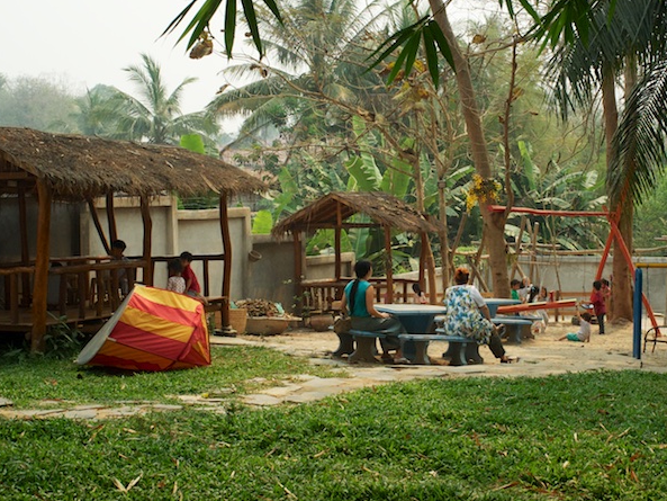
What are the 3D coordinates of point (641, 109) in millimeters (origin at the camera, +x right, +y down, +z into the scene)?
(4728, -2160, 15359)

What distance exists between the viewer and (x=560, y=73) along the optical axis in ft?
53.6

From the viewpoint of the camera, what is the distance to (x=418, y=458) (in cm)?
616

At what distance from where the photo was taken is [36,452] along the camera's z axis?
5919 mm

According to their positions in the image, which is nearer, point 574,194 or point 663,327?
point 663,327

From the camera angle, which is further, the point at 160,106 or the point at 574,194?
the point at 160,106

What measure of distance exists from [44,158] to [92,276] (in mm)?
4285

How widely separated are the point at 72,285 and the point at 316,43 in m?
13.5

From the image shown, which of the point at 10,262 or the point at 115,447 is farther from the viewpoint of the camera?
the point at 10,262

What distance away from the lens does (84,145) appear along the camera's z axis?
12731 mm

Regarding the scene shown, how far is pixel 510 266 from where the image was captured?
23.7 metres

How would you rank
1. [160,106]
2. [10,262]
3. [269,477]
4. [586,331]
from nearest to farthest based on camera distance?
[269,477], [10,262], [586,331], [160,106]

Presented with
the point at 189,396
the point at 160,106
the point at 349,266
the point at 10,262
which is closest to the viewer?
the point at 189,396

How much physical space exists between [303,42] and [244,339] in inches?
331

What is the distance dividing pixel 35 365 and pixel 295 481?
250 inches

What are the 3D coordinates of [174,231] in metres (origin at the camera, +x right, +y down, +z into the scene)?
(-2.55, -0.31, 16.63)

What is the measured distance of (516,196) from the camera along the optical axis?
98.5 feet

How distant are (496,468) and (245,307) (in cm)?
1079

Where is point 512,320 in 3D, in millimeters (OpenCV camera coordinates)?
(2572, 1003, 14532)

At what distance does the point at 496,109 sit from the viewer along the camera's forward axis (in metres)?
26.4

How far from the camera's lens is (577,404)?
8184 mm

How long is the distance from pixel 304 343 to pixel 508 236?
15.8 metres

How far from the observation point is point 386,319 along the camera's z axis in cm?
1159
